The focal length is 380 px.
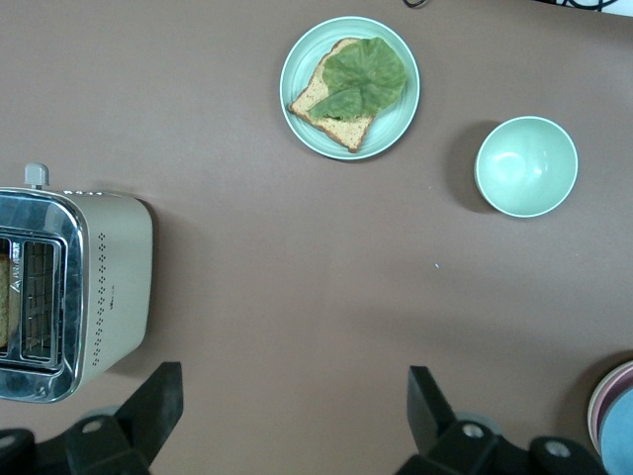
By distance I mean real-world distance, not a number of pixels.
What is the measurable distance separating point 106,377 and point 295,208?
1.383ft

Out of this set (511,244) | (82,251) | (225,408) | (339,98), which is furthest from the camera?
(225,408)

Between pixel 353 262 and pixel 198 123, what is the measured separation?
0.319 metres

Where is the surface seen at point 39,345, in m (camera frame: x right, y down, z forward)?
(-0.342, 0.127, 0.463)

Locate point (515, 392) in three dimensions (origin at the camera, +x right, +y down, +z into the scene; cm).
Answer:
(30.7, 23.6, 59.5)

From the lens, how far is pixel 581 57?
0.547 metres

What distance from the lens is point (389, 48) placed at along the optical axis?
536 mm

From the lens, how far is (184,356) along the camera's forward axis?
2.032 ft

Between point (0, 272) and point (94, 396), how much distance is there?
301 millimetres

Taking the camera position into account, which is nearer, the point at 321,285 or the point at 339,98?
the point at 339,98

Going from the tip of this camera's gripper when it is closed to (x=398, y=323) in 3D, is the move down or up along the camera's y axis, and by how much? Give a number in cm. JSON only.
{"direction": "down", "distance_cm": 6.4}

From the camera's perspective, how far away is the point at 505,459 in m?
0.100

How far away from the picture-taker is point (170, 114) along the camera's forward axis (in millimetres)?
585

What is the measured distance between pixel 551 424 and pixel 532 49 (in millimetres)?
568

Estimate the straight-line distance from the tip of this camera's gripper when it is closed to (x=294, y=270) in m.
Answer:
0.434

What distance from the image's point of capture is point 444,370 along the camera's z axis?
1.962 feet

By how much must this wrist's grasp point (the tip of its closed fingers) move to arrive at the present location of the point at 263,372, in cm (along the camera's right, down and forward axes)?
(-8.0, 14.8, 45.0)

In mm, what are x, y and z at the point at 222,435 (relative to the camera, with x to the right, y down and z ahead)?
(-161, 320, 628)

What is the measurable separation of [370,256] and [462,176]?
0.182m

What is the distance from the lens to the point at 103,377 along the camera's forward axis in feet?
2.066

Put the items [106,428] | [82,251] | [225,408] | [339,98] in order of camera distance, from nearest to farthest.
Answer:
[106,428] < [82,251] < [339,98] < [225,408]

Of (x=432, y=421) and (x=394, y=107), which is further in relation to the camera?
(x=394, y=107)

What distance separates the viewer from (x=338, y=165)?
1.899 ft

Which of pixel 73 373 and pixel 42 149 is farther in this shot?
pixel 42 149

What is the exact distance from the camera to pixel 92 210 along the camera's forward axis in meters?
0.458

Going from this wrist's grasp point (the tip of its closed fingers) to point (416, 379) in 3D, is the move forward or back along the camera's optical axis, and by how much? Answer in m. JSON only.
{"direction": "back", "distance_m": 0.026}

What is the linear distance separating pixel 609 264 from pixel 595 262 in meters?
0.021
